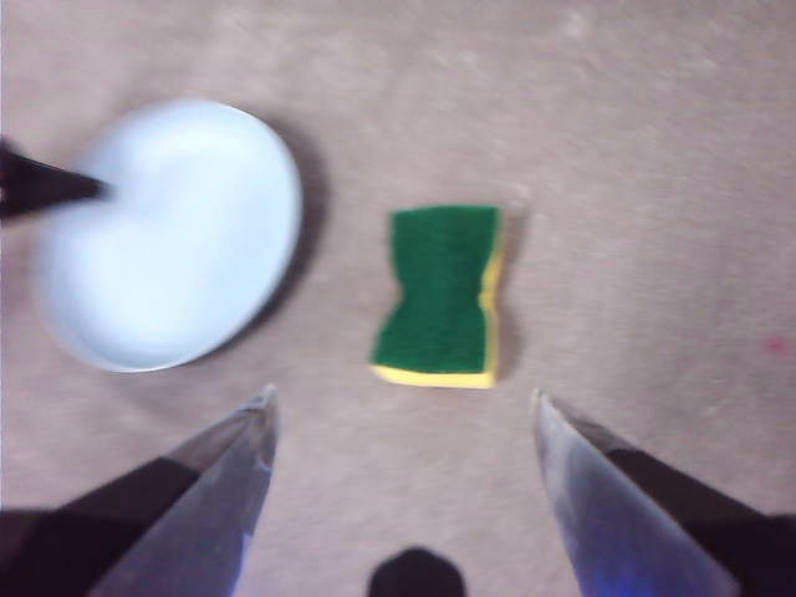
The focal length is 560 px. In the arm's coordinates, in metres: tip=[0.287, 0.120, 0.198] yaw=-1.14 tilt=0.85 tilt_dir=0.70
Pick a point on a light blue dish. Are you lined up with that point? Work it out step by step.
Light blue dish: at (158, 270)
Spot straight below the gripper: (506, 491)
Gap right in the image ≈ -0.242 m
Gap up in the image ≈ 0.158 m
Image right, in the arm's axes = (cos(yaw), sin(yaw)) = (cos(-1.14), sin(-1.14)) = (0.418, -0.909)
Image up, in the arm's axes = (-sin(yaw), cos(yaw)) = (0.909, 0.418)
Move = gap right · image right + gap up · image up = -0.242 · (0.418, -0.909) + 0.158 · (0.909, 0.418) = (0.042, 0.286) m
Target = tip + move = (0.287, 0.120) + (0.042, 0.286) = (0.329, 0.406) m
Distance to move = √(0.042² + 0.286²) = 0.289 m
Lined up (within 0.02 m)? 0.289 ≥ 0.02, so no
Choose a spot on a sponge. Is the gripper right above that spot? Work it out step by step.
Sponge: at (438, 338)
Spot straight below the gripper: (506, 491)
Gap right in the image ≈ -0.027 m
Gap up in the image ≈ 0.074 m
Image right, in the arm's axes = (cos(yaw), sin(yaw)) = (cos(-1.14), sin(-1.14)) = (0.418, -0.909)
Image up, in the arm's axes = (-sin(yaw), cos(yaw)) = (0.909, 0.418)
Move = gap right · image right + gap up · image up = -0.027 · (0.418, -0.909) + 0.074 · (0.909, 0.418) = (0.056, 0.055) m
Target = tip + move = (0.287, 0.120) + (0.056, 0.055) = (0.343, 0.175) m
Distance to move = √(0.056² + 0.055²) = 0.078 m
Lined up (within 0.02 m)? 0.078 ≥ 0.02, so no
